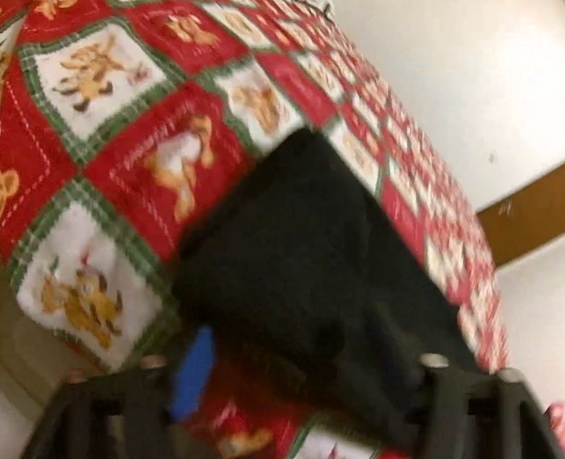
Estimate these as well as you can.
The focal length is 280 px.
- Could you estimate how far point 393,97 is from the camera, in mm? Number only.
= 1079
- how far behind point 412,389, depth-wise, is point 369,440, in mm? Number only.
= 93
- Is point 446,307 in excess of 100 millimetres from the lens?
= Yes
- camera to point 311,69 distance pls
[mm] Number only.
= 324
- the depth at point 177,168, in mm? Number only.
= 135
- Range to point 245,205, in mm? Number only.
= 144
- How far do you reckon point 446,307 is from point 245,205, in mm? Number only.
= 239
